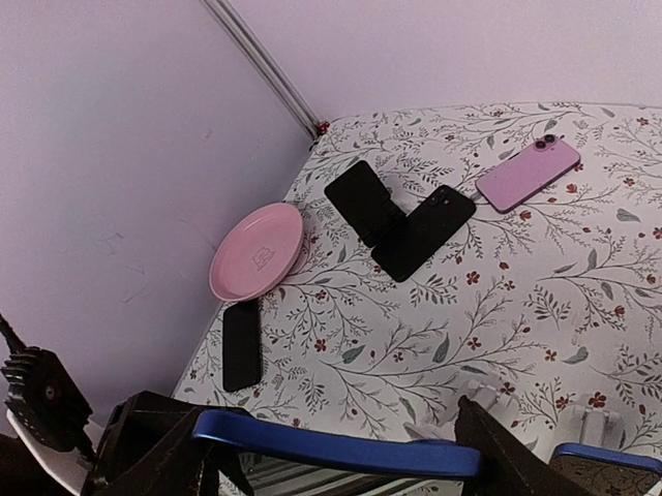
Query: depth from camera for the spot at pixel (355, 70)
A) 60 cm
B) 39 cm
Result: A
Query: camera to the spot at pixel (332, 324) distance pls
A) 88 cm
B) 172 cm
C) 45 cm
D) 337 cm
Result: C
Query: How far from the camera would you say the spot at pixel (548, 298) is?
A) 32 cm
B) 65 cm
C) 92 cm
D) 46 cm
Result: A
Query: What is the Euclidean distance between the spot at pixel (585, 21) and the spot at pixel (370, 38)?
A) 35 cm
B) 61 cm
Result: A
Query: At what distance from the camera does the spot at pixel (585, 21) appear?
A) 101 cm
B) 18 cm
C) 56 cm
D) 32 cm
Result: D
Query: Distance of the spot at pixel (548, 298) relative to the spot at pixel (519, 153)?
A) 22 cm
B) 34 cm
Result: A
